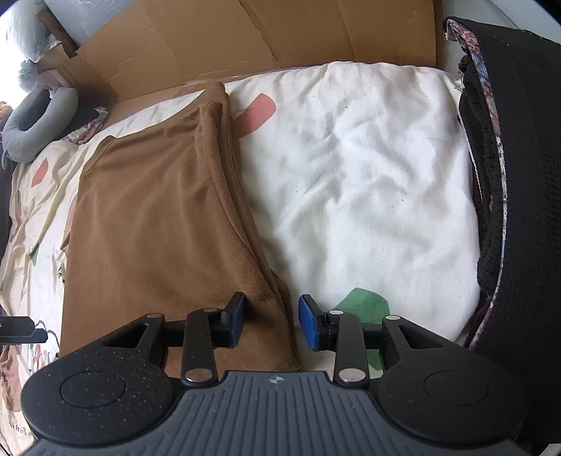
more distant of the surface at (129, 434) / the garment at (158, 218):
The garment at (158, 218).
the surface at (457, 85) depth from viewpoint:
20.3 cm.
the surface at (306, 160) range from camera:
22.6 cm.
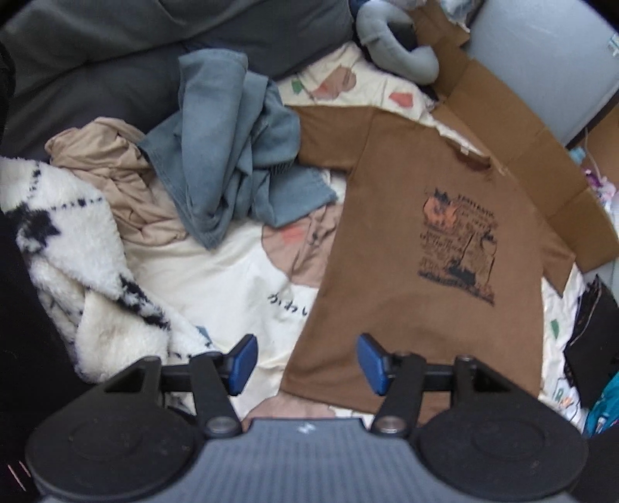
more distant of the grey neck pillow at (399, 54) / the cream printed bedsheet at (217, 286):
The grey neck pillow.
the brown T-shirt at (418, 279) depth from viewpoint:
47.6 cm.
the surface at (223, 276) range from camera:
41.4 cm.
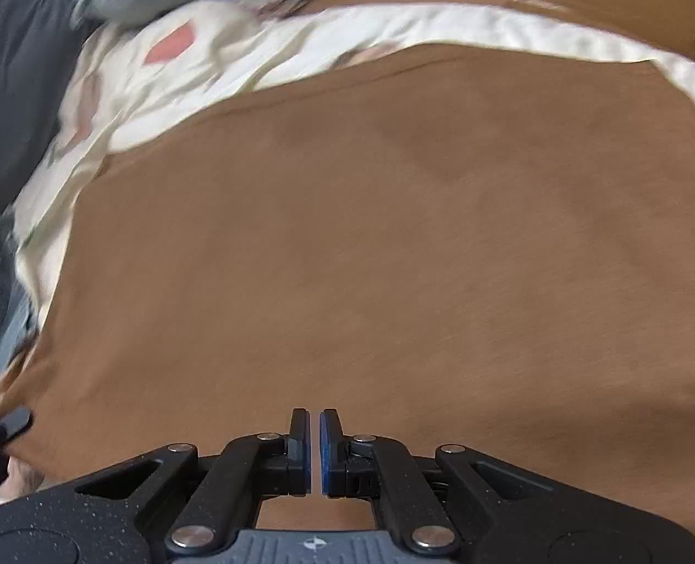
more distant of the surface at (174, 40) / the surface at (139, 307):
The surface at (174, 40).
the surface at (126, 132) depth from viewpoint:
41.0 cm.
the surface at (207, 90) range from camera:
39.4 cm.
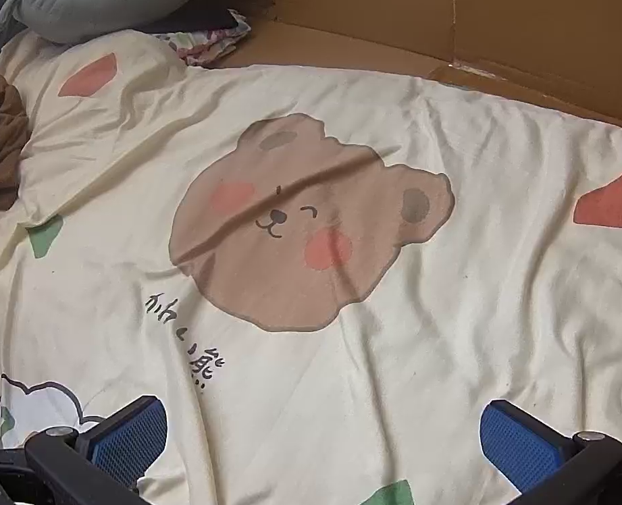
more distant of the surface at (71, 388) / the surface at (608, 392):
The surface at (71, 388).
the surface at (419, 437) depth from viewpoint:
25.7 cm.
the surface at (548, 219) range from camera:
33.4 cm.
